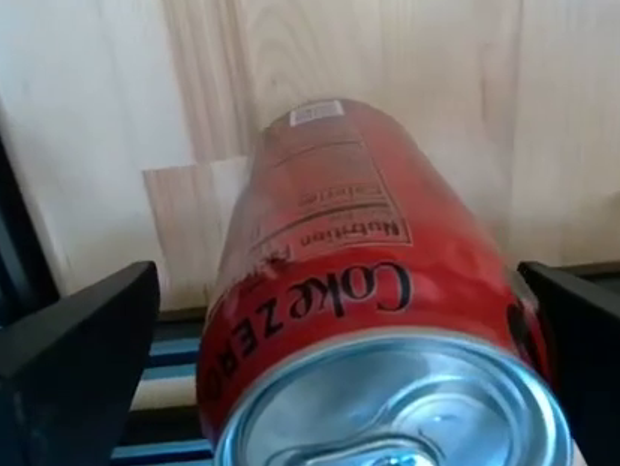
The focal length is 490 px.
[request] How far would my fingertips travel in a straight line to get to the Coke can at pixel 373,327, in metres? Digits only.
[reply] 0.042
